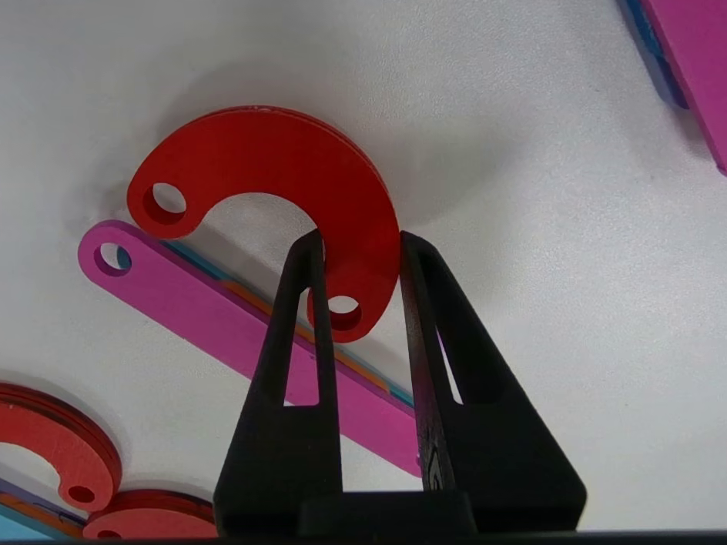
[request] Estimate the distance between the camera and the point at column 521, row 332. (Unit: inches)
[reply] roughly 5.9 inches
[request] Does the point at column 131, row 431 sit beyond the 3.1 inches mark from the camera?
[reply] yep
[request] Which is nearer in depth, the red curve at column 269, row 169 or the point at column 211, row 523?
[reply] the red curve at column 269, row 169
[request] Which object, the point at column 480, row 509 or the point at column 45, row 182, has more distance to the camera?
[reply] the point at column 45, row 182
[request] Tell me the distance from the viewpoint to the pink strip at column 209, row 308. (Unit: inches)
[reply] roughly 5.2 inches
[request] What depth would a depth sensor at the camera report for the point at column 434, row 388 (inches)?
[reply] roughly 3.2 inches
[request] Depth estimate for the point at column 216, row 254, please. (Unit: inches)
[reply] roughly 5.3 inches
